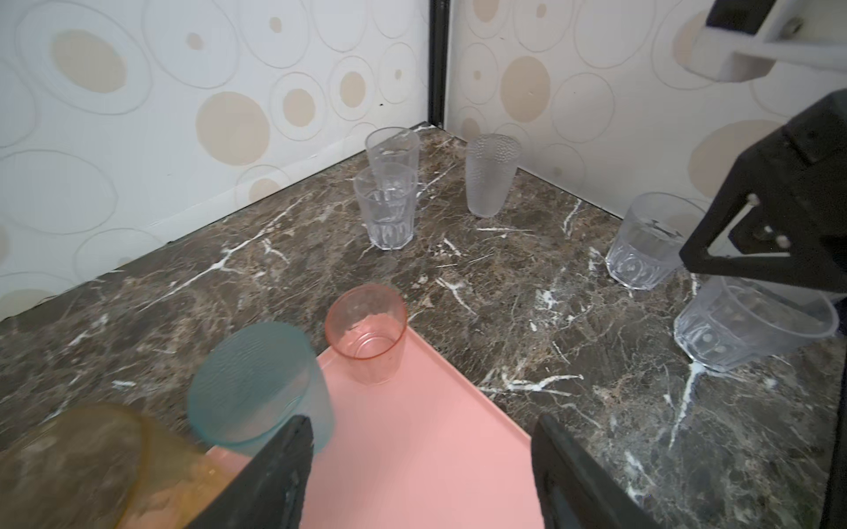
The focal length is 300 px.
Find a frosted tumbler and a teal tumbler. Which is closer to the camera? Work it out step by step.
Frosted tumbler: at (492, 175), depth ≈ 41.5 cm
Teal tumbler: at (261, 389), depth ≈ 19.6 cm
Depths: 19.6 < 41.5
Closer: teal tumbler
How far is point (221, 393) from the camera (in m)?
0.197
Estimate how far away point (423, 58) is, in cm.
64.1
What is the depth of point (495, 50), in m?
0.565
